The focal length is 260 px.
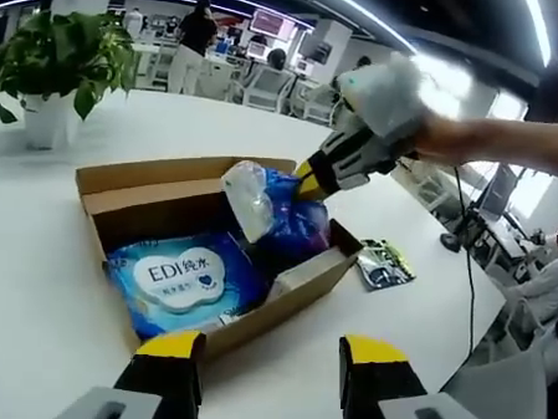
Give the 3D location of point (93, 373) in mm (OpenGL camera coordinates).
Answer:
(-171, -151, -161)

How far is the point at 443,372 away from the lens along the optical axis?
0.964ft

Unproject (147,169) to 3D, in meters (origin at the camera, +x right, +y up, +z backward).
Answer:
(-0.210, 0.065, -0.378)

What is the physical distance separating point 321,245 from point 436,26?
4.894m

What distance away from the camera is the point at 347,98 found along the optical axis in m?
0.223

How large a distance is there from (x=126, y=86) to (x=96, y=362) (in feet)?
1.745

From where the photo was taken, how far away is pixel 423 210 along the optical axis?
0.854 meters

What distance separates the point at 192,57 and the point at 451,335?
2880 mm

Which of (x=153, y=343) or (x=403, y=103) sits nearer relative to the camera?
(x=153, y=343)

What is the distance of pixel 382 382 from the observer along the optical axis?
67mm

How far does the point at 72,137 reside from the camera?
433 millimetres

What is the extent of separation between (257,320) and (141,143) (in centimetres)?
48.6

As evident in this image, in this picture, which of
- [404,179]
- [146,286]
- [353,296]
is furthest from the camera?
[404,179]

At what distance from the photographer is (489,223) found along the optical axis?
0.787 meters

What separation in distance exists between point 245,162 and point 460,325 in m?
0.514

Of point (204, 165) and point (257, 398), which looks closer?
point (257, 398)

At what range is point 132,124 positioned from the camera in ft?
1.922

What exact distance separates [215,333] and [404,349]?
292 millimetres

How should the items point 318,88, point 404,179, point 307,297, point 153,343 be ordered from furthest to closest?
point 404,179 → point 318,88 → point 307,297 → point 153,343

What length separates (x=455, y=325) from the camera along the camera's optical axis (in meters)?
0.397

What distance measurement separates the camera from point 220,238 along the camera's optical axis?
335mm

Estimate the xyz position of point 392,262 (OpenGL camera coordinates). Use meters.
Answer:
(0.230, -0.107, -0.490)
